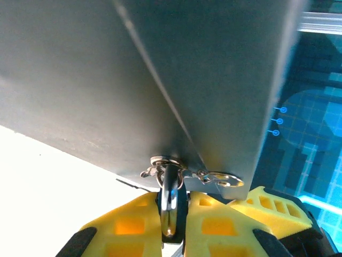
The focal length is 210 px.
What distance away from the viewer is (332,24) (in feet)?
1.984

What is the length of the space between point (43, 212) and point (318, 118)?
70.4 centimetres

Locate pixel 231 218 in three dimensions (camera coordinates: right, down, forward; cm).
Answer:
(2.0, 3.0, 6.8)

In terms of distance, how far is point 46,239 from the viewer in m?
0.141

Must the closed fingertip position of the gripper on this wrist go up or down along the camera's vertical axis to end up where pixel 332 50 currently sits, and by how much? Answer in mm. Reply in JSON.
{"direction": "up", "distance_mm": 267}

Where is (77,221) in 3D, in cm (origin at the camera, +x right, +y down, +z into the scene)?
(-7.4, 7.3, 16.3)

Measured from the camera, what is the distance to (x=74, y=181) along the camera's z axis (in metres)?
0.148

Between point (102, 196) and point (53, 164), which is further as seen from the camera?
point (102, 196)

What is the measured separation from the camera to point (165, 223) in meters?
0.068

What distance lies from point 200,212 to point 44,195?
107mm

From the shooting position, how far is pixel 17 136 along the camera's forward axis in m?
0.104

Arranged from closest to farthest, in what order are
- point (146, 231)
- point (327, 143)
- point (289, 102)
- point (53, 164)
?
1. point (146, 231)
2. point (53, 164)
3. point (327, 143)
4. point (289, 102)

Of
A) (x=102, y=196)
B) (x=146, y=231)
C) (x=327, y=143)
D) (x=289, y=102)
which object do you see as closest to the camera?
(x=146, y=231)

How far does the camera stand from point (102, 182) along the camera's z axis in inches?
6.93

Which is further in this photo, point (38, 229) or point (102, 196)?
point (102, 196)

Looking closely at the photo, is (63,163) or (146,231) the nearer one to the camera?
(146,231)

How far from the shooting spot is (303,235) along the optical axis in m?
0.153

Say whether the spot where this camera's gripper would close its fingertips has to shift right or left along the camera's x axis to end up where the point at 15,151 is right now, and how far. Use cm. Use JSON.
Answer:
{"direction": "left", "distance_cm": 8.1}

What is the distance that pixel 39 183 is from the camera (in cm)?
12.4

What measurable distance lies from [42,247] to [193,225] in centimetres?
13.1

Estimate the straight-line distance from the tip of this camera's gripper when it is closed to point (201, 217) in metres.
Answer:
0.026

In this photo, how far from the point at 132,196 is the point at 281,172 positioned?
55.1 cm

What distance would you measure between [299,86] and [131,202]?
713mm

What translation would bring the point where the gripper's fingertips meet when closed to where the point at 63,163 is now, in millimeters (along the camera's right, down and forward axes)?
(-71, -12, 42)

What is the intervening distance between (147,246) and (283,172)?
67.4 centimetres

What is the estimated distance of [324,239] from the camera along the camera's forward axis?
0.531ft

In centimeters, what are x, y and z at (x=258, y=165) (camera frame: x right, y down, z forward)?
(27.8, 11.9, 65.8)
